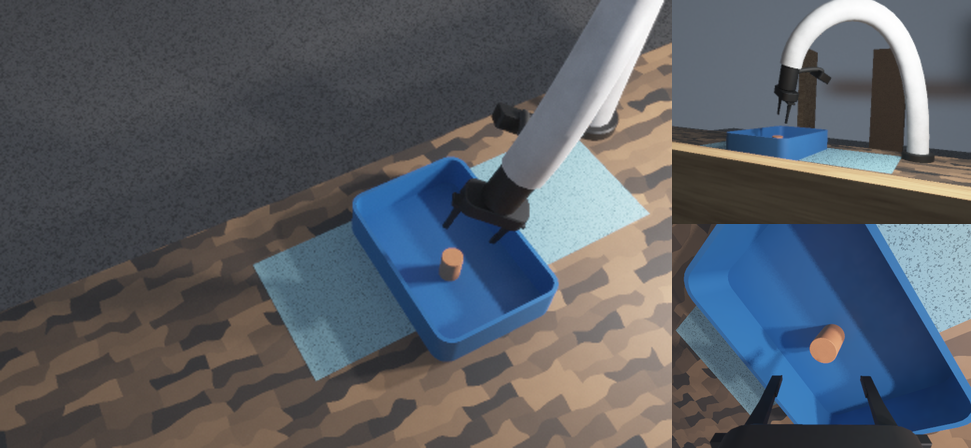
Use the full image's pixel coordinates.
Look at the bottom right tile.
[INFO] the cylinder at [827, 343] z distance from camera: 20.1cm.
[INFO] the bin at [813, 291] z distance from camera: 22.9cm.
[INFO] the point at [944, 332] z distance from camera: 20.6cm.
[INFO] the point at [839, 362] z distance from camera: 25.9cm.
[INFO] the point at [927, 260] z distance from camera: 18.4cm.
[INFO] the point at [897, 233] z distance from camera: 18.2cm.
